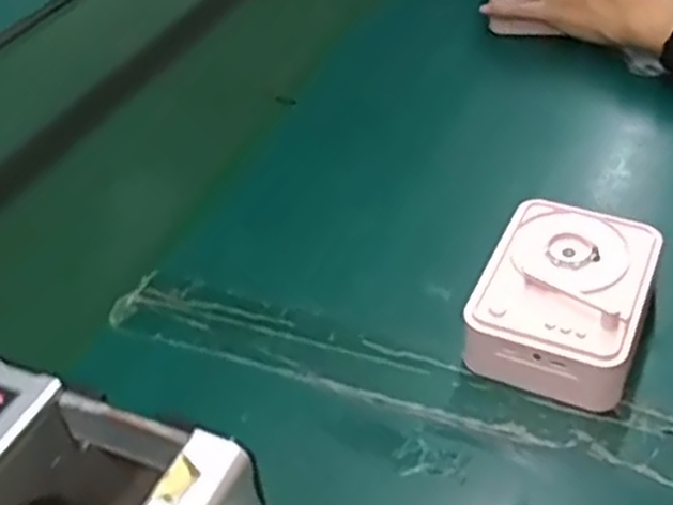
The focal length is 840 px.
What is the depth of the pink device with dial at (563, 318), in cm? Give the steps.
Endpoints: (587, 209), (532, 393)
Actual size ≈ 12.1 cm
Apparent size = √((587 - 532)² + (393 - 209)²) = 192 px
Distance from the camera = focal length · actual size / apparent size = 840 · 12.1 / 192 = 52.9 cm
